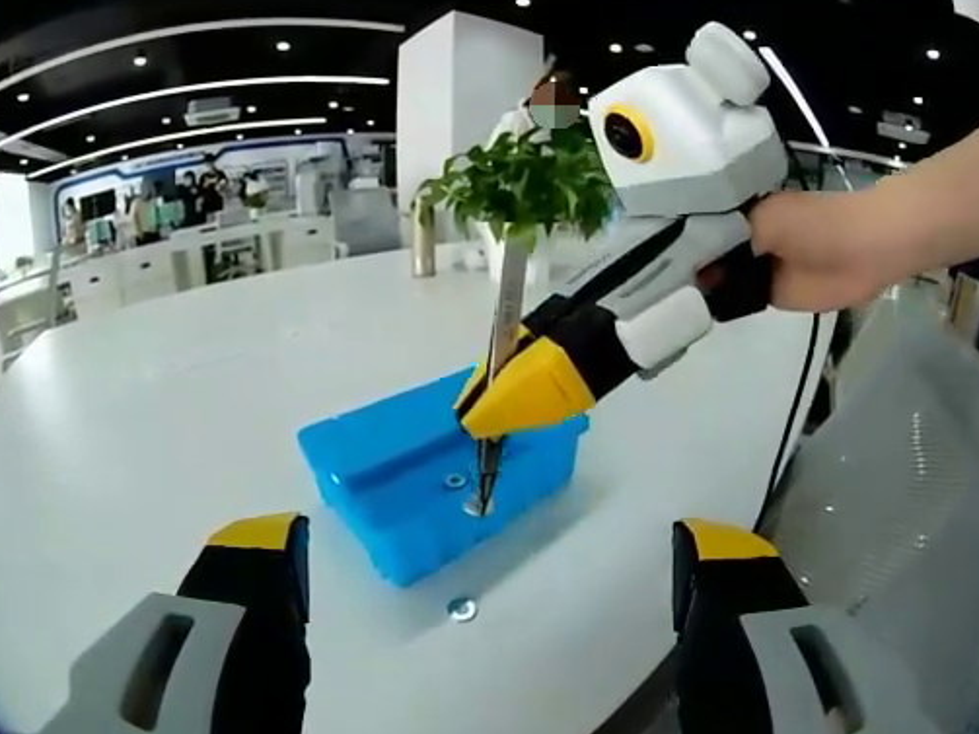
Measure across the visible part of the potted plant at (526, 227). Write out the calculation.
Real size ≈ 27.9 cm
Opposite edges: (492, 143), (545, 273)
Size in the image = sqrt((545 - 492)^2 + (273 - 143)^2) = 140 px
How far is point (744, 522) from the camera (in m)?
0.229
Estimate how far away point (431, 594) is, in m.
0.195
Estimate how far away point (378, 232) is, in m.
2.495
